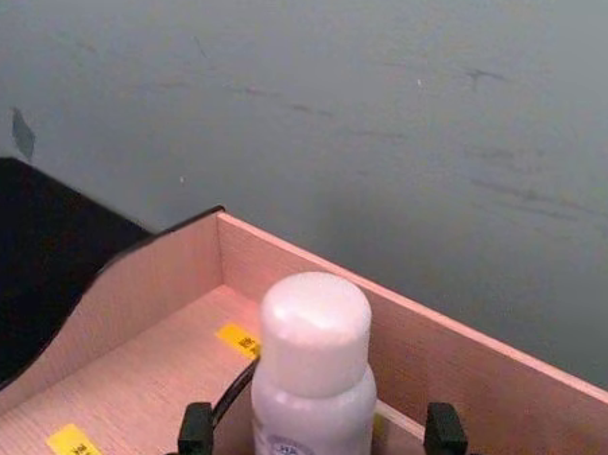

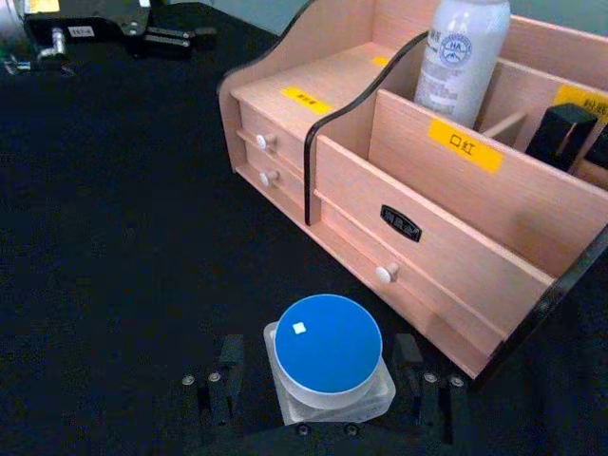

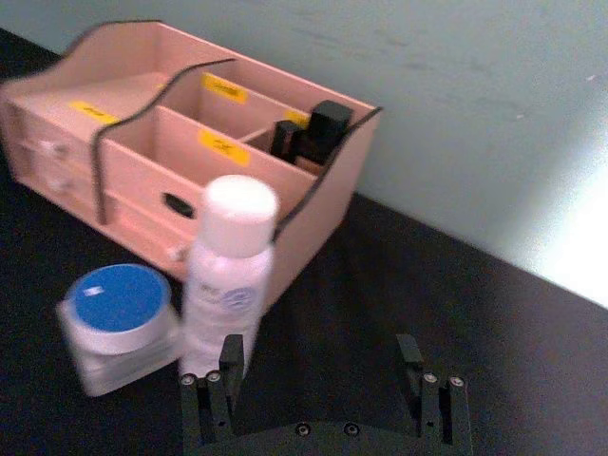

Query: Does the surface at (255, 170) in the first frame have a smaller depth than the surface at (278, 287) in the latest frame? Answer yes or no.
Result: no
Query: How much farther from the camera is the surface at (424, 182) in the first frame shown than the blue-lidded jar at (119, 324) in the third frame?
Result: 12.1 centimeters
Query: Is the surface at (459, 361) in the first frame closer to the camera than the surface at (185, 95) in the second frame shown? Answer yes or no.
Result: yes
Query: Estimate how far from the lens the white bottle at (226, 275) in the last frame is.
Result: 18.0 centimeters
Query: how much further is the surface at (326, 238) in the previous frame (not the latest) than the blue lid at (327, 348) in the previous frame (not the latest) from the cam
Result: 11.0 centimeters
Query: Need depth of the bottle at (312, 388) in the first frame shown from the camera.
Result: 16.2 centimeters
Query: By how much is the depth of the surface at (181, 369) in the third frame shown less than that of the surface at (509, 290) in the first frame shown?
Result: 7.3 centimeters
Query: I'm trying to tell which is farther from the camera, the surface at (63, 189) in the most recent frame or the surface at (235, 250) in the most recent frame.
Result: the surface at (63, 189) in the most recent frame
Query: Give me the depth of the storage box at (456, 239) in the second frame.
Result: 19.3 centimeters
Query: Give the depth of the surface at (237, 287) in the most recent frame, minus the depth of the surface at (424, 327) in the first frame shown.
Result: -6.4 centimeters
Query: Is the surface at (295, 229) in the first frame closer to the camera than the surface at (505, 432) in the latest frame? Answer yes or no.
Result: no
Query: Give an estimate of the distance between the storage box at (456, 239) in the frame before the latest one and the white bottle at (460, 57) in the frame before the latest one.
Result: 11.1 centimeters
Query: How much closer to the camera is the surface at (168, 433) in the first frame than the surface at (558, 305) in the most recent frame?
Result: 15.8 centimeters
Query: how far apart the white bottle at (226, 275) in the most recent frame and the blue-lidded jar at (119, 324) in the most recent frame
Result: 8.3 centimeters
